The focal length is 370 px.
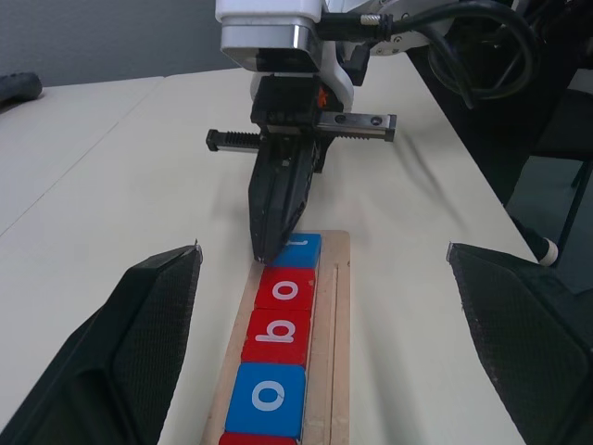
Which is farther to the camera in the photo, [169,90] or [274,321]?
[169,90]

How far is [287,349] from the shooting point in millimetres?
172

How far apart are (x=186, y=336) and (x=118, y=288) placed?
0.085 ft

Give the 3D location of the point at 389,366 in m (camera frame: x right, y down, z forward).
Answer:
(0.044, 0.067, 0.171)

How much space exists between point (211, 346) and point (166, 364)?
11.8 cm

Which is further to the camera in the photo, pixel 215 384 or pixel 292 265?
pixel 292 265

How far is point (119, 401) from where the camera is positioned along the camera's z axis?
2.37 inches

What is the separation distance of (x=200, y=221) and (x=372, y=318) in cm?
14.6

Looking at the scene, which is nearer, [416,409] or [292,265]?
[416,409]

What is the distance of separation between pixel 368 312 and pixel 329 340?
29 mm

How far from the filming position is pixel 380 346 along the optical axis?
18.0cm

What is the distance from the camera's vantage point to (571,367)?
0.195ft

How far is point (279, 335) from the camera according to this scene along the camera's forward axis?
0.178 meters

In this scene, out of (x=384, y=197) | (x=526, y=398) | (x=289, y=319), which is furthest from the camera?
(x=384, y=197)

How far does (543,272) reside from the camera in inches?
2.90

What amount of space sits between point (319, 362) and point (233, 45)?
14.6 cm

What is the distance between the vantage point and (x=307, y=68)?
0.182m

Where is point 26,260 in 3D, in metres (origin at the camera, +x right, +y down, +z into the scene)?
(-0.191, 0.027, 0.259)

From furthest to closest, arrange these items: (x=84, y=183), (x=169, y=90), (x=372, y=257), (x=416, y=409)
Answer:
1. (x=169, y=90)
2. (x=84, y=183)
3. (x=372, y=257)
4. (x=416, y=409)

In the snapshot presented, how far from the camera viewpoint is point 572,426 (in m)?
0.061

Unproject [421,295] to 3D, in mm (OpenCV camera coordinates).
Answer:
(69, 40, 202)

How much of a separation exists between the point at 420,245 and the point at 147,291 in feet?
0.637

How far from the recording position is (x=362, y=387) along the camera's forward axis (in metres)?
0.165
